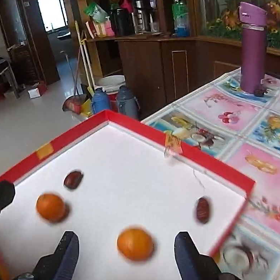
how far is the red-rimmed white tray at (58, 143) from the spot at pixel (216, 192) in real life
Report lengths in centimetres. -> 23.2
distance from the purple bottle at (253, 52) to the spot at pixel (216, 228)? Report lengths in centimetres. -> 41.5
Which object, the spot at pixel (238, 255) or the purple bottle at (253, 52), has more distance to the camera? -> purple bottle at (253, 52)
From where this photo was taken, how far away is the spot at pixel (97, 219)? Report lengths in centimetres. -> 22.3
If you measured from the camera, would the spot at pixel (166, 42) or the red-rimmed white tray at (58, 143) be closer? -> red-rimmed white tray at (58, 143)
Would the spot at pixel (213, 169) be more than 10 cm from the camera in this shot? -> Yes.
